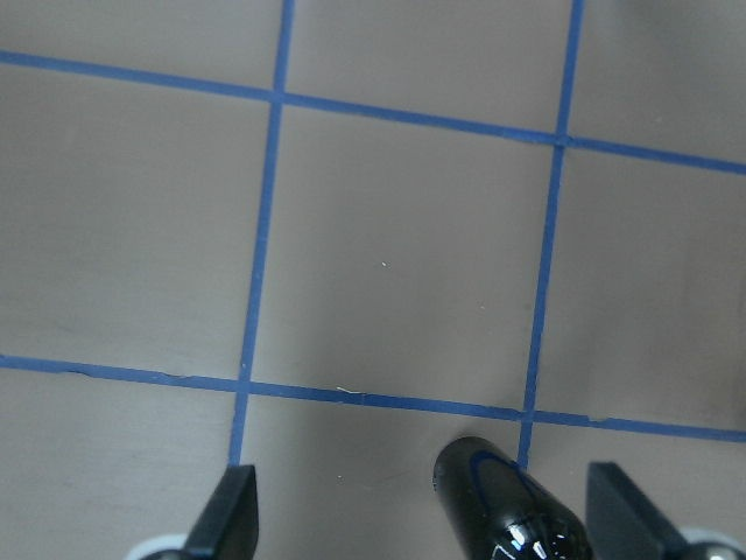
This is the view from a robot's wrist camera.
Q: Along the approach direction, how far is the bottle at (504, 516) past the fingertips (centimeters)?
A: The bottle at (504, 516): 14.3 centimeters.
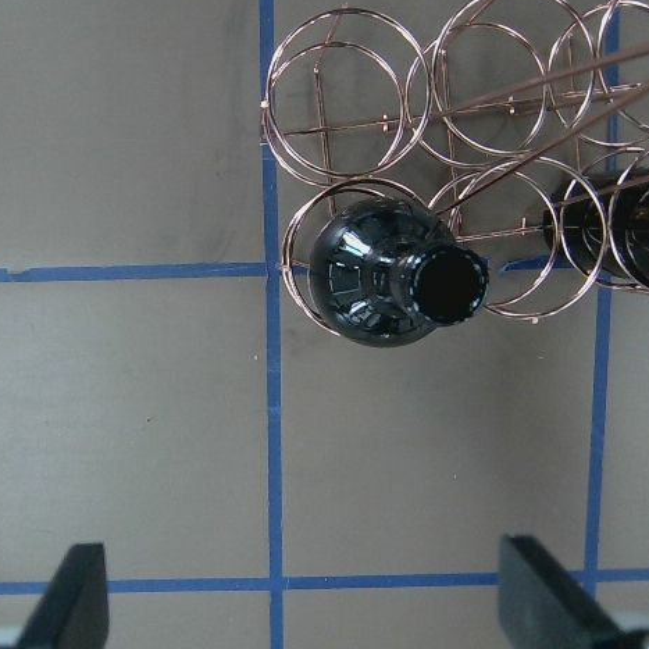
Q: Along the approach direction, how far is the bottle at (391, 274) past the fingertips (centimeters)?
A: The bottle at (391, 274): 8.5 centimeters.
